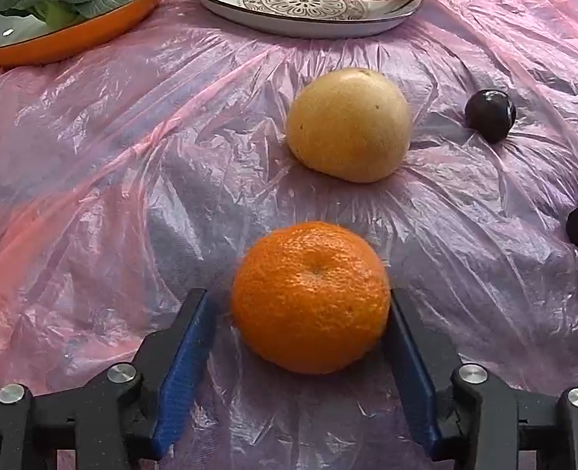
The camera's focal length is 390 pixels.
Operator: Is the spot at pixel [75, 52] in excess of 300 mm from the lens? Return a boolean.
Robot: false
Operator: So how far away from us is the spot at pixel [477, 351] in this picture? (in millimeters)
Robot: Looks like 113 mm.
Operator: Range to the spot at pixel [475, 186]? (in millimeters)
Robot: Looks like 153 mm.
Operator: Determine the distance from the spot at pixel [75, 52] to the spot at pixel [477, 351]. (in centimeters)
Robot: My estimate is 27.0 cm.
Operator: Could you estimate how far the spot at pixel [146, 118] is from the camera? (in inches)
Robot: Depth: 6.3 in.
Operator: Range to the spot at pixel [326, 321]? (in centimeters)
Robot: 9.4 cm.
